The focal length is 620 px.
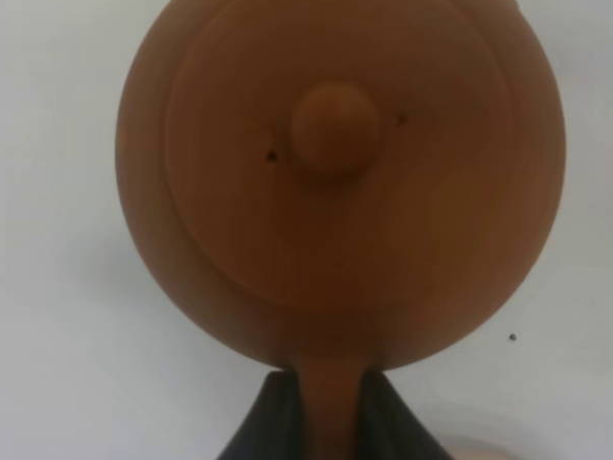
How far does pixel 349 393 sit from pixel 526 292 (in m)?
0.174

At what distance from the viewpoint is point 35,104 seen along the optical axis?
268 millimetres

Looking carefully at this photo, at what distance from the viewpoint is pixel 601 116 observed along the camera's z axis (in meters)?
0.246

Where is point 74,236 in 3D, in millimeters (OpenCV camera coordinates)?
(-100, 3, 272)

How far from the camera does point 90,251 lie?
0.891ft

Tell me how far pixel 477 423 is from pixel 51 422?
0.185 meters

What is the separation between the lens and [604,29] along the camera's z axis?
240mm

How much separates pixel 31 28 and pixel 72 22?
0.019 m

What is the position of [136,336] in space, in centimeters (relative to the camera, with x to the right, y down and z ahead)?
(-7.4, 4.6, 27.3)

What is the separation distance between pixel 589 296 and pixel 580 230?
0.027 meters

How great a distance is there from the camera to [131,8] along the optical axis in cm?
27.0

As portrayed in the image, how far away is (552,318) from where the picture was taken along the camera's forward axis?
0.845 ft

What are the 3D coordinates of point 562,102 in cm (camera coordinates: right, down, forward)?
(10.1, -5.1, 24.8)

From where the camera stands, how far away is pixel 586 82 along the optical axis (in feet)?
0.803

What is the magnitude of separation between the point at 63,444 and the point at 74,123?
13.9 cm

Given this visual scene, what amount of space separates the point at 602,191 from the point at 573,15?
0.069 meters

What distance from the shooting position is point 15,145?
0.270 m

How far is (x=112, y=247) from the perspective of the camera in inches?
10.65
